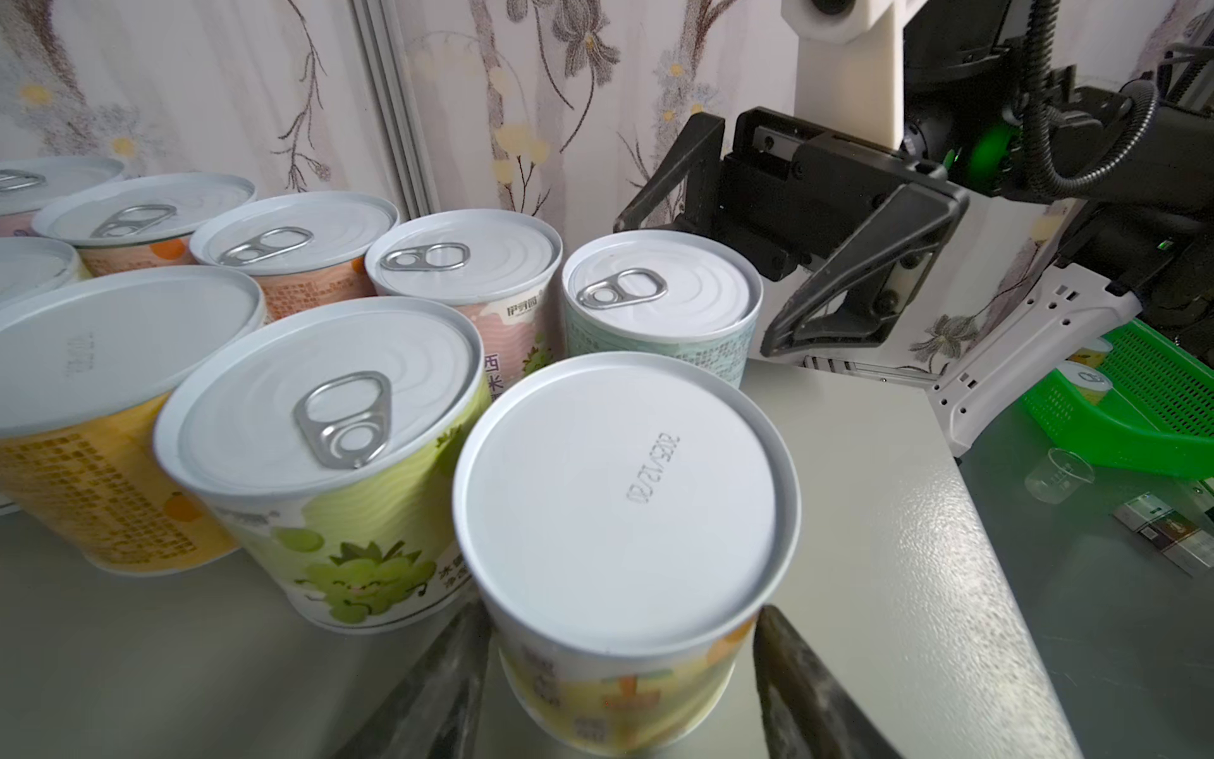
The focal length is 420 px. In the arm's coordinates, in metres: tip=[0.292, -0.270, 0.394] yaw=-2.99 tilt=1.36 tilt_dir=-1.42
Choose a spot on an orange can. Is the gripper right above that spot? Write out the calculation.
Orange can: at (128, 222)
Spot straight below the gripper: (617, 619)
Error right in the picture ≈ -0.201 m
Error up in the picture ≈ 0.132 m
Picture right, in the arm's axes = (cos(yaw), sin(yaw)) = (cos(-2.99), sin(-2.99)) = (-0.989, -0.151)
Picture up, in the arm's axes = (-sin(yaw), cos(yaw)) = (0.151, -0.989)
Move = error right · picture right + error up · picture up = -0.201 · (-0.989, -0.151) + 0.132 · (0.151, -0.989) = (0.219, -0.100) m
New position = tip + move = (0.292, -0.270) + (0.219, -0.100) = (0.511, -0.370) m
Distance to move = √(0.219² + (-0.100)²) = 0.241 m
Lined up (within 0.02 m)? 0.241 ≥ 0.02, so no
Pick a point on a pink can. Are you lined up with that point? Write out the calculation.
Pink can: at (478, 262)
Spot straight below the gripper: (617, 619)
Error right in the picture ≈ -0.053 m
Error up in the picture ≈ 0.113 m
Picture right, in the arm's axes = (cos(yaw), sin(yaw)) = (cos(-2.99), sin(-2.99)) = (-0.989, -0.151)
Picture up, in the arm's axes = (-sin(yaw), cos(yaw)) = (0.151, -0.989)
Move = error right · picture right + error up · picture up = -0.053 · (-0.989, -0.151) + 0.113 · (0.151, -0.989) = (0.069, -0.104) m
New position = tip + move = (0.292, -0.270) + (0.069, -0.104) = (0.361, -0.374) m
Distance to move = √(0.069² + (-0.104)²) = 0.125 m
Lined up (within 0.02 m)? 0.125 ≥ 0.02, so no
